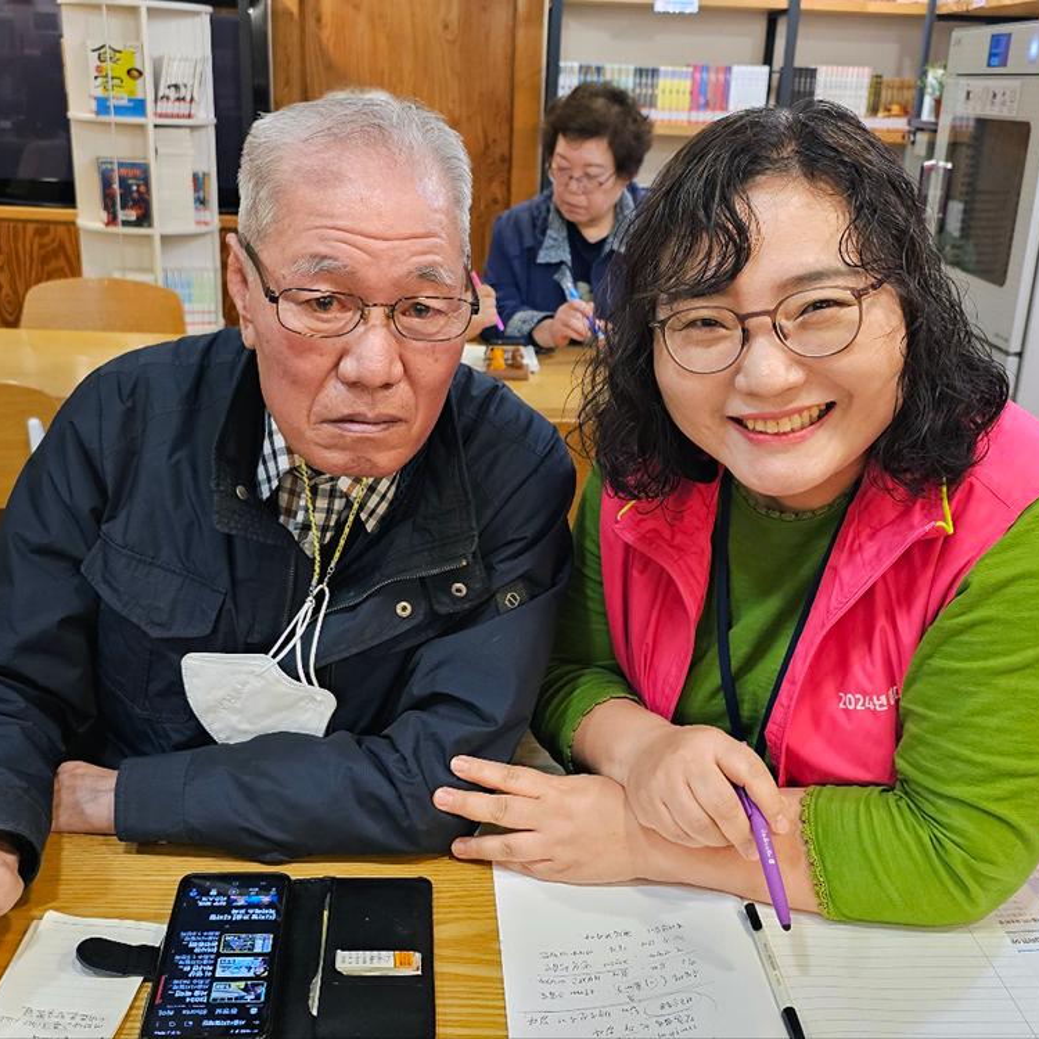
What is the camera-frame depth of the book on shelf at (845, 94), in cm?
512.5
